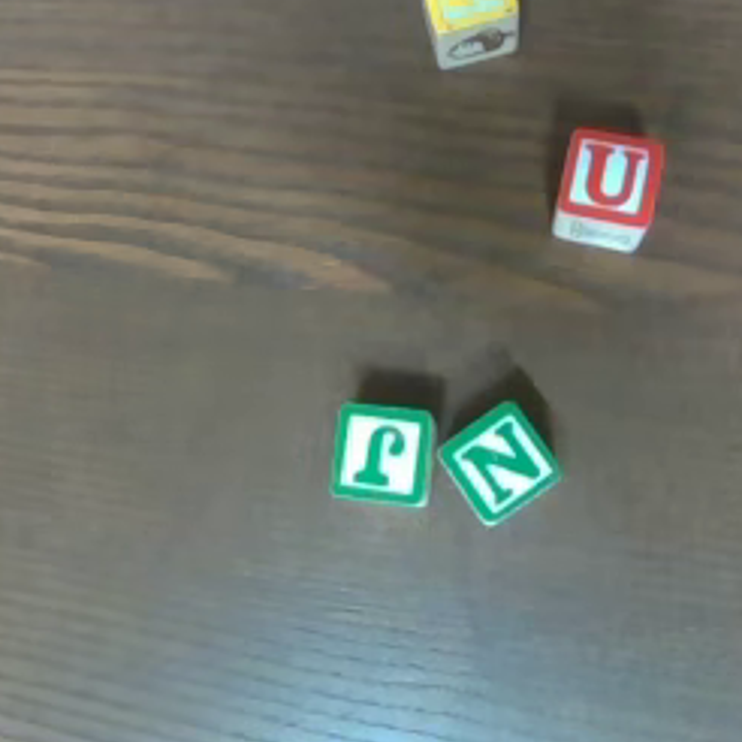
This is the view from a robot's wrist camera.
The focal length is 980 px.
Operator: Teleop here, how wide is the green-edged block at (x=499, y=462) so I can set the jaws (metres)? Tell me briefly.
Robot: To fit around the green-edged block at (x=499, y=462), the fingers should spread 0.028 metres.
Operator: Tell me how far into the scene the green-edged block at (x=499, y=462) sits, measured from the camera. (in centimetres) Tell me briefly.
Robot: The green-edged block at (x=499, y=462) lies at roughly 30.8 centimetres from the camera.
